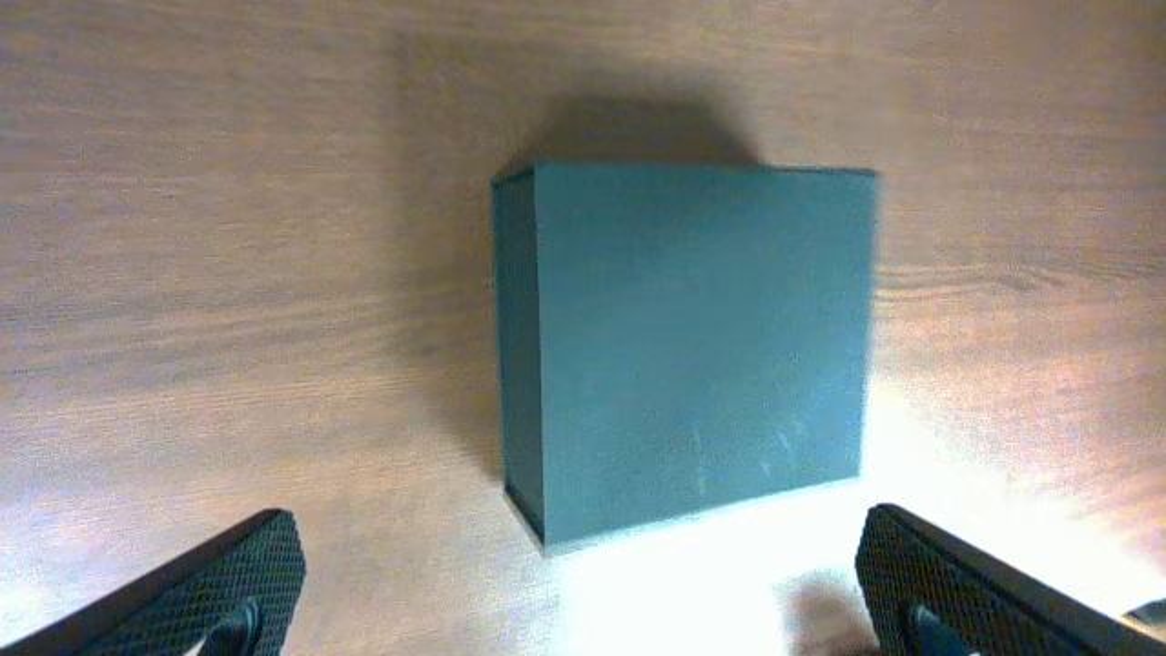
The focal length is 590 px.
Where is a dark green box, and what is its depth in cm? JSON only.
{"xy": [682, 272], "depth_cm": 29.1}
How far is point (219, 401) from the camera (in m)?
0.299
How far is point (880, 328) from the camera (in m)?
0.462
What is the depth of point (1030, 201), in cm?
50.8
